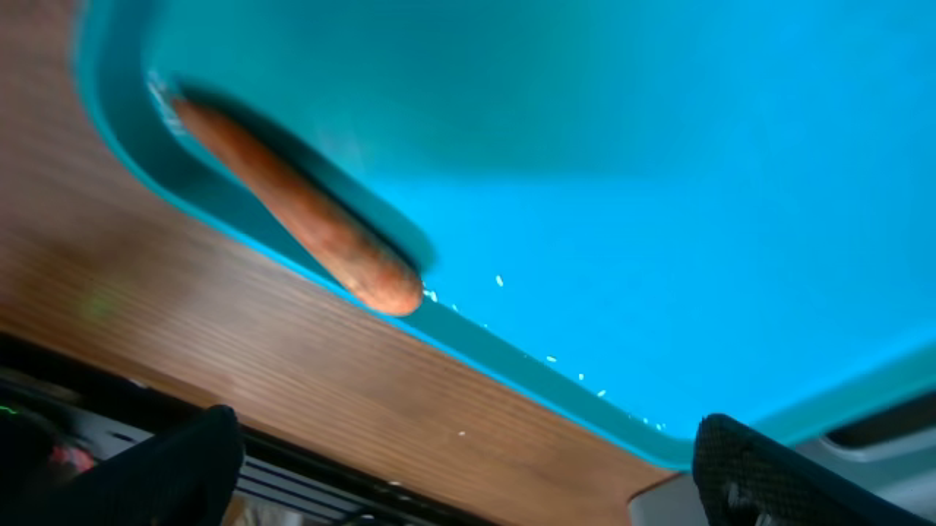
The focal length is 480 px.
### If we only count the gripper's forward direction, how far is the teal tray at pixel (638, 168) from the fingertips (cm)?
Along the tool axis, the teal tray at pixel (638, 168) sits beyond the tool tip by 12.1 cm.

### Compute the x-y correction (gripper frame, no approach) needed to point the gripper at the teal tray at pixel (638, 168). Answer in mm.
The in-plane displacement from the gripper axis to the teal tray at pixel (638, 168) amounts to 70 mm to the right and 22 mm up.

